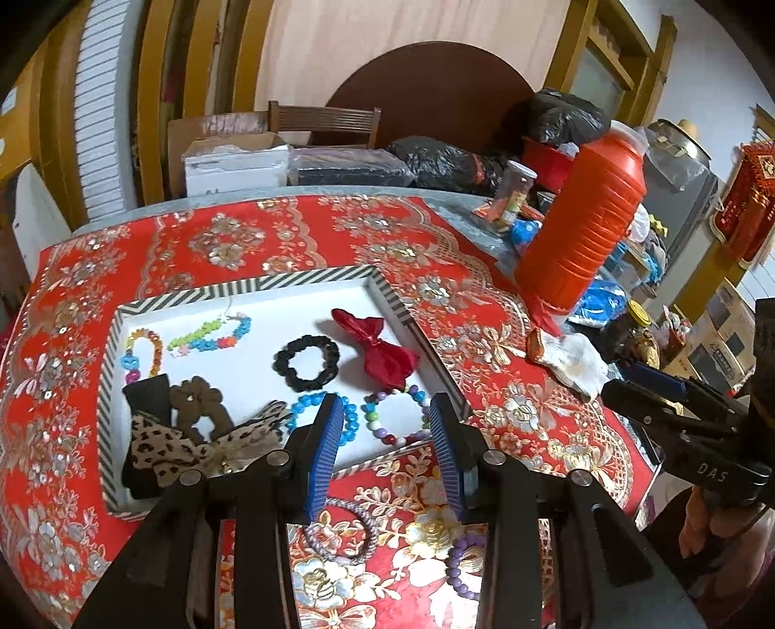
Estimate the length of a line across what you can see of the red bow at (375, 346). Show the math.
Real size ≈ 10.1 cm
Opposite edges: (343, 309), (406, 381)
Apparent size = √((406 − 343)² + (381 − 309)²) = 96 px
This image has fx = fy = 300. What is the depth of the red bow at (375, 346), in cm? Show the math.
Depth = focal length × real size / apparent size = 300 × 10.1 / 96 = 31.6 cm
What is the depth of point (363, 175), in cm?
69.1
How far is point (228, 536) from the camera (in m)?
0.16
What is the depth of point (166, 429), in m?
0.16
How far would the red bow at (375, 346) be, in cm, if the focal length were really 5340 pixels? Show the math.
Depth = focal length × real size / apparent size = 5340 × 10.1 / 96 = 561.8 cm
